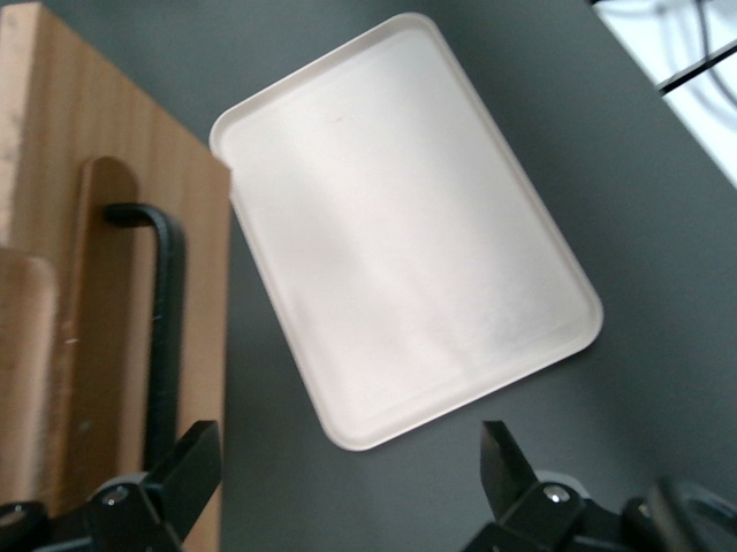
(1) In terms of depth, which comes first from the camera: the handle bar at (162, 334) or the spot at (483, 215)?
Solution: handle bar at (162, 334)
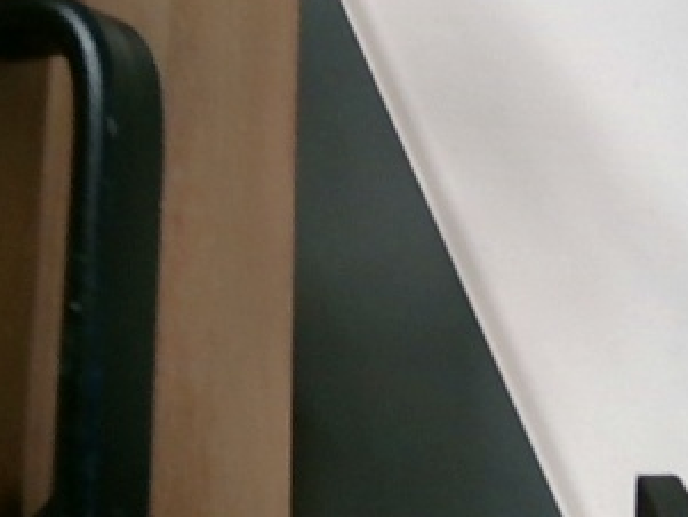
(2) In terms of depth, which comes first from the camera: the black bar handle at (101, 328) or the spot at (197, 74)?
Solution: black bar handle at (101, 328)
